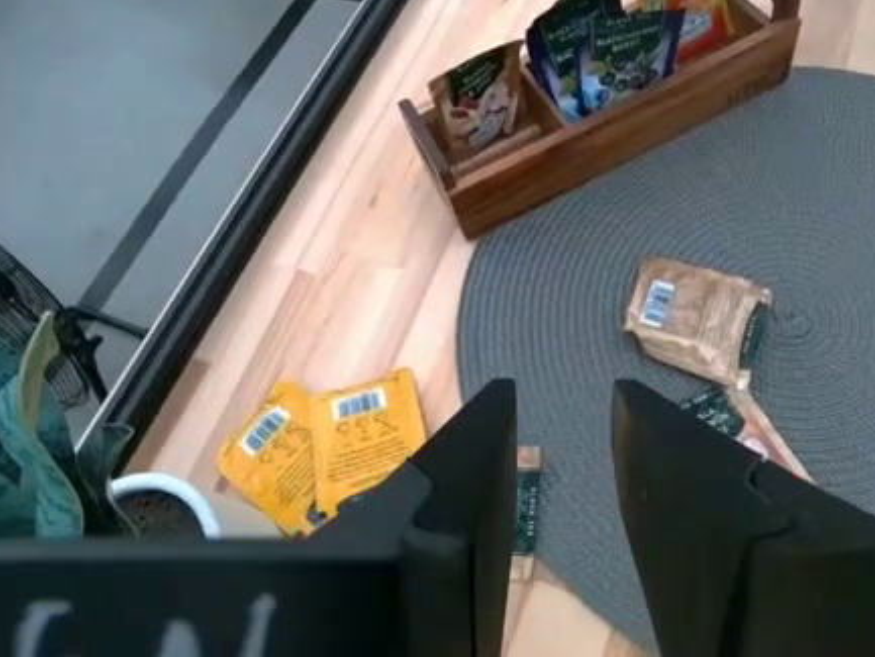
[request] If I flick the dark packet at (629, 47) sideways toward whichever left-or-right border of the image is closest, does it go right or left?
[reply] right
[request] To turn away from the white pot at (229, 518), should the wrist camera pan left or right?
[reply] right
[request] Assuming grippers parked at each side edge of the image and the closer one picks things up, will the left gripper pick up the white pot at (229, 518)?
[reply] yes
